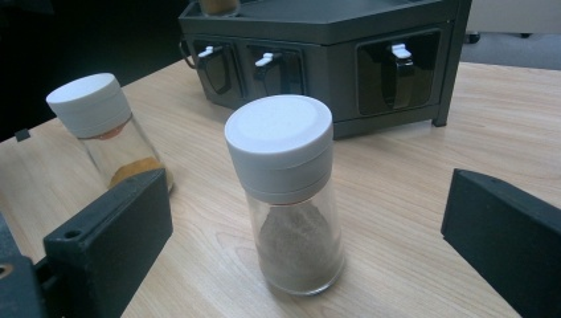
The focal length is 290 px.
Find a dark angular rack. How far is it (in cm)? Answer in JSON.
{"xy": [344, 27], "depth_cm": 28.5}
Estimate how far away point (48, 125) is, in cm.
59.4
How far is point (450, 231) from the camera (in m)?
0.096
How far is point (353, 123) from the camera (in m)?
0.356
